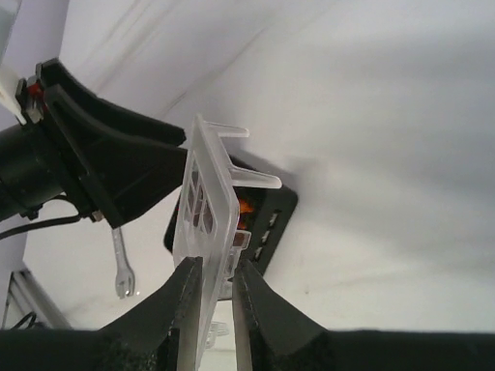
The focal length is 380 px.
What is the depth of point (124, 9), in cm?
50.5
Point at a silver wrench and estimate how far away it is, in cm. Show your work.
Location: (126, 276)
Edge pixels: (122, 234), (126, 296)
Size in pixels = sqrt((126 - 122)**2 + (296 - 234)**2) = 62 px
Real size ~ 7.3 cm
Distance from the camera = focal length * real size / size in pixels = 380 * 7.3 / 62 = 44.7 cm
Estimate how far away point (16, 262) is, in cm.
74.4
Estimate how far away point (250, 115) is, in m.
0.30
